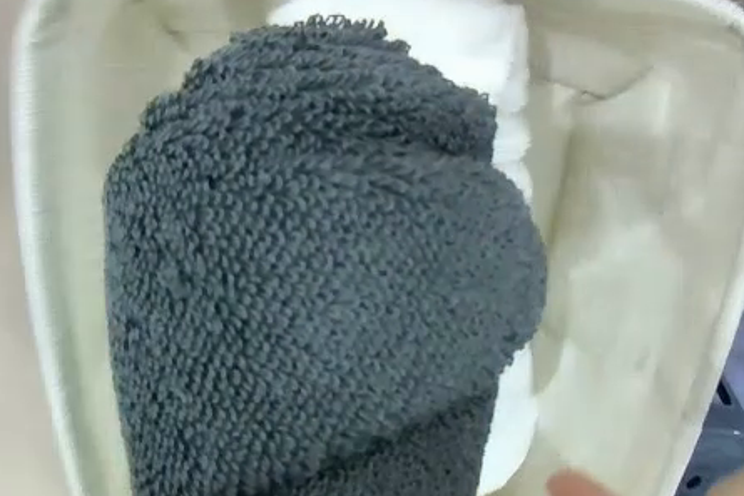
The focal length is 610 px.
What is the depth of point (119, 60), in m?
0.182
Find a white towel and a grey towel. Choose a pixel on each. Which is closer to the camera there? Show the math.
White towel: pixel (453, 45), depth ≈ 15.7 cm
Grey towel: pixel (318, 339), depth ≈ 8.3 cm
Depths: 8.3 < 15.7
Closer to the camera: grey towel
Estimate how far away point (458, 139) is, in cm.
8.9
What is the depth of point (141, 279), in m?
0.085
